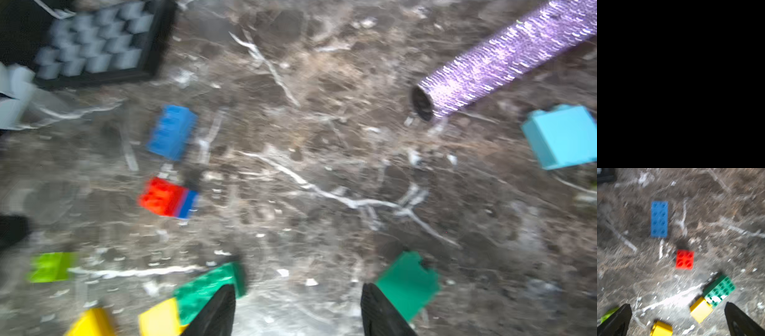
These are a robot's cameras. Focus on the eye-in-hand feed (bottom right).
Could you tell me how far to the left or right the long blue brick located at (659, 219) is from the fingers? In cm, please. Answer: 3.3 cm left
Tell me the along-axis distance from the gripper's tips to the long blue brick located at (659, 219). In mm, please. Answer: approx. 139 mm
